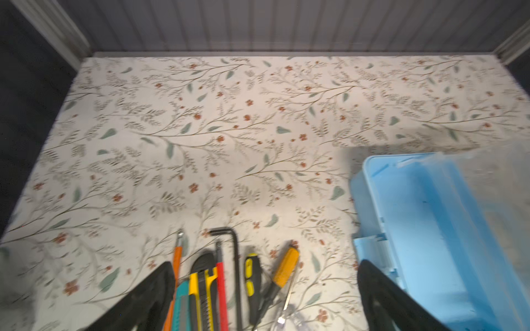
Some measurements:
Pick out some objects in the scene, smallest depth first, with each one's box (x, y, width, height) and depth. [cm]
1. teal plastic tool: [171, 281, 20, 50], 25.3 cm
2. red pencil: [216, 241, 13, 90], 25.8 cm
3. yellow black utility knife: [189, 251, 30, 80], 26.0 cm
4. yellow black utility knife: [244, 253, 17, 72], 26.8 cm
5. small black yellow screwdriver: [253, 246, 46, 85], 27.8 cm
6. orange pencil: [163, 229, 21, 102], 28.5 cm
7. blue plastic box: [351, 153, 179, 178], 32.9 cm

